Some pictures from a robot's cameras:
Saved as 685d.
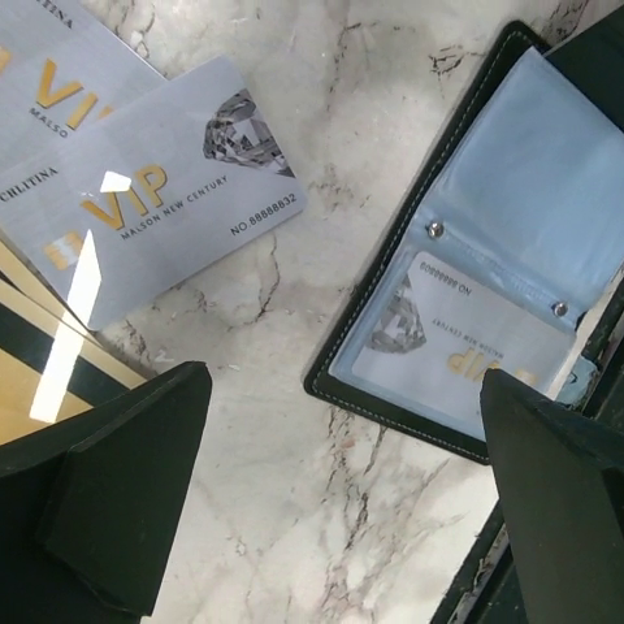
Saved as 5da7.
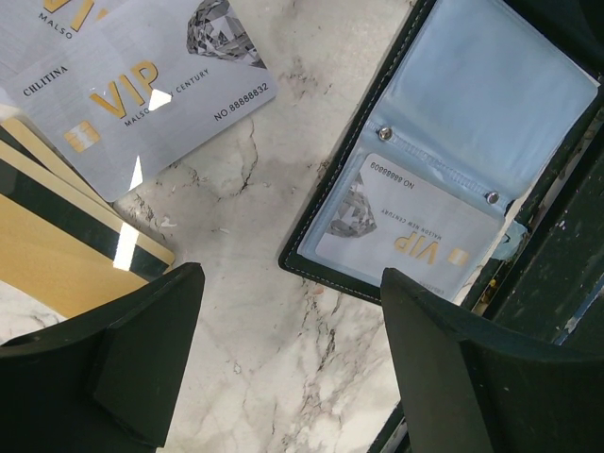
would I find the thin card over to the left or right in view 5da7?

right

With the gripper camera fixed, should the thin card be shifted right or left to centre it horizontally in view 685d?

left

